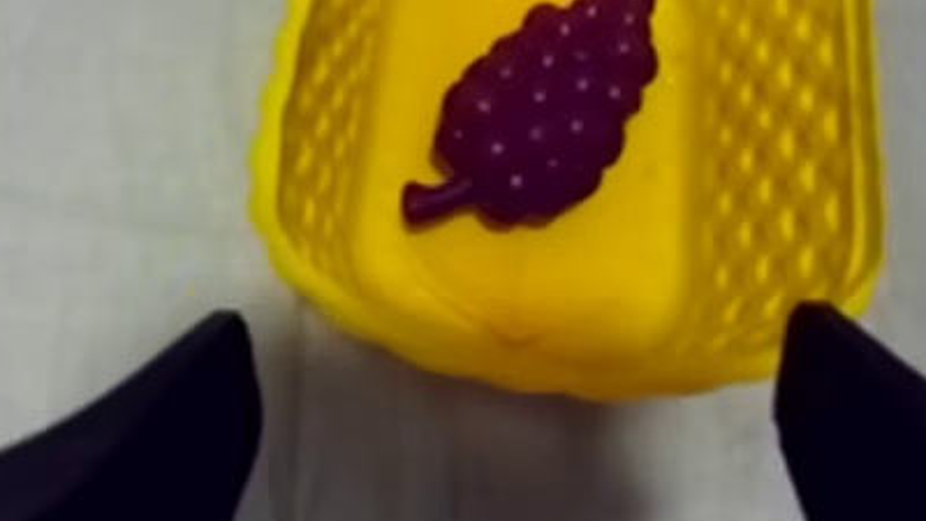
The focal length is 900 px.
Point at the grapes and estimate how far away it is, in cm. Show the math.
Location: (547, 103)
Endpoints: (461, 74), (622, 145)
Span in the image = √((622 − 461)² + (145 − 74)²) = 176 px
Actual span ≈ 6.3 cm
Depth = focal length × actual span ÷ span in the image = 900 × 6.3 ÷ 176 = 32.2 cm
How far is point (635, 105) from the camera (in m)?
0.33
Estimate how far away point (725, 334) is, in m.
0.30
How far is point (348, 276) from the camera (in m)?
0.31
